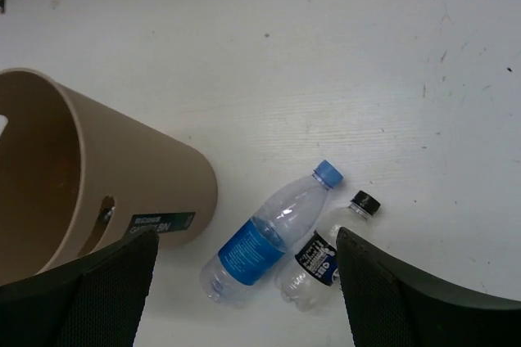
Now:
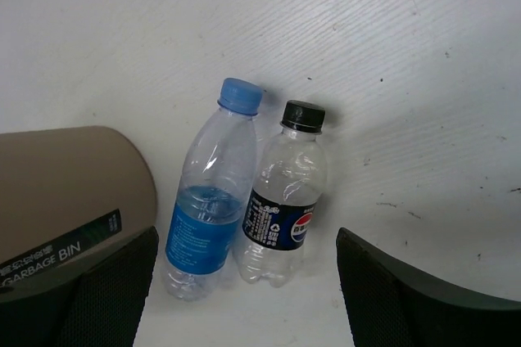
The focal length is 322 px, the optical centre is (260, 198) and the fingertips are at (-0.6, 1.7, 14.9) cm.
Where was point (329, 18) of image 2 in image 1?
[396, 155]
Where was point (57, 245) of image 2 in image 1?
[162, 218]
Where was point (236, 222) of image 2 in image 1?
[286, 254]
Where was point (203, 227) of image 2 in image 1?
[265, 246]
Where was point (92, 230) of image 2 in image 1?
[178, 219]
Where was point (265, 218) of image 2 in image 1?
[322, 256]
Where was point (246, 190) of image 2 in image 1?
[300, 234]
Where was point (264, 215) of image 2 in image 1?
[322, 254]
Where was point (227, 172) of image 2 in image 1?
[297, 217]
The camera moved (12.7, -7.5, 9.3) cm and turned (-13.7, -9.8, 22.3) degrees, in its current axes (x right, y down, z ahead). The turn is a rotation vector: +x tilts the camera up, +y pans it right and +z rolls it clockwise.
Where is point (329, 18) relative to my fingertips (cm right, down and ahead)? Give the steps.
In image 1: (396, 155)
Lens distortion: small
Corrected for the turn = (396, 155) rotated by (13.7, 9.8, -22.3) degrees = (432, -5)
Shift in x = 432 - 329 = 103 px
Pixels from centre = 432 - 260 = 172 px
Depth = (focal length * move right - pixels from centre * move ahead) / shift = (322 * 12.7 - 172 * 9.3) / 103 = (4089.4 - 1599.6) / 103 = 2489.8 / 103 = 24.2 cm
Right of the camera ~ 5.3 cm
Down from the camera ~ -13.7 cm
Offset = (right, down, depth) - fingertips = (5.3, -13.7, 24.2) - (-0.6, 1.7, 14.9) = (5.9, -15.4, 9.3) cm
Would the fingertips close on that exact spot? no
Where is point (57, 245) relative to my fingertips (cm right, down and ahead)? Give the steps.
In image 1: (162, 218)
Lens distortion: small
Corrected for the turn = (162, 218) rotated by (13.7, 9.8, -22.3) degrees = (218, 167)
Shift in x = 218 - 57 = 161 px
Pixels from centre = 218 - 260 = -42 px
Depth = (focal length * move right - pixels from centre * move ahead) / shift = (322 * 12.7 - (-42) * 9.3) / 161 = (4089.4 - (-390.6)) / 161 = 4480 / 161 = 27.8 cm
Right of the camera ~ -17.7 cm
Down from the camera ~ 4.1 cm
Offset = (right, down, depth) - fingertips = (-17.7, 4.1, 27.8) - (-0.6, 1.7, 14.9) = (-17.1, 2.4, 12.9) cm
Would the fingertips close on that exact spot? no
